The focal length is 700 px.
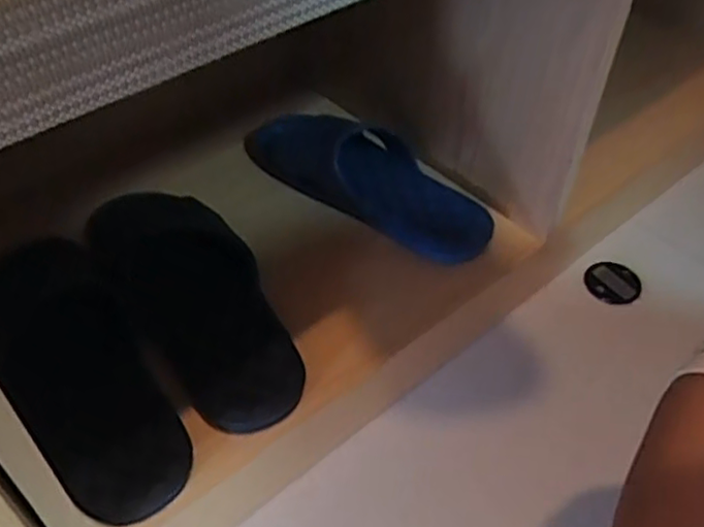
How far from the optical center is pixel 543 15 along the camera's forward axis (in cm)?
63.0

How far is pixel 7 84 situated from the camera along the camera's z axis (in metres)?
0.231

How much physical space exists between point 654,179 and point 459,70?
13.30 inches

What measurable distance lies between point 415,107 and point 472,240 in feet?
0.569

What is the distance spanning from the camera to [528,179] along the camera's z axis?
69.9 cm

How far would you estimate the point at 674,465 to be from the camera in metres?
0.281

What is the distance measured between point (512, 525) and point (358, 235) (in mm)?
293

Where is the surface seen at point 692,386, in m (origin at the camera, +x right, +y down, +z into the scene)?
(0.148, 0.053, 0.302)

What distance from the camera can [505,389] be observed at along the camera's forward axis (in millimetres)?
671

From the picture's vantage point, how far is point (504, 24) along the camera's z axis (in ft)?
2.045

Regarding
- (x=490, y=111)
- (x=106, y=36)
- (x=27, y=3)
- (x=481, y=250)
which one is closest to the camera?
(x=27, y=3)

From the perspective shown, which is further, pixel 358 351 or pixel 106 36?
pixel 358 351

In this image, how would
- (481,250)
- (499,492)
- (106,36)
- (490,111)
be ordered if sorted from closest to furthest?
(106,36) → (499,492) → (481,250) → (490,111)

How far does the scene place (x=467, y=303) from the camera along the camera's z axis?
654mm

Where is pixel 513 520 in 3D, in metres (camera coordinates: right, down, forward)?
(0.135, 0.215, 0.578)

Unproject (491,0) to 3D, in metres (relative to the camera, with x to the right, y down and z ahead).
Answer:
(0.114, -0.215, 0.573)

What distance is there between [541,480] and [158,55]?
495 millimetres

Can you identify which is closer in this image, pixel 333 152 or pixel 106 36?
pixel 106 36

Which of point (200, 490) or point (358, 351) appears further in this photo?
point (358, 351)

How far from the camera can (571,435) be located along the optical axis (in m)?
0.637

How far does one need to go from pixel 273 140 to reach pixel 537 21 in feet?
0.911

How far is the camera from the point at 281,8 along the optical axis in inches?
11.35

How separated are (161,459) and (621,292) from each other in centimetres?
51.1
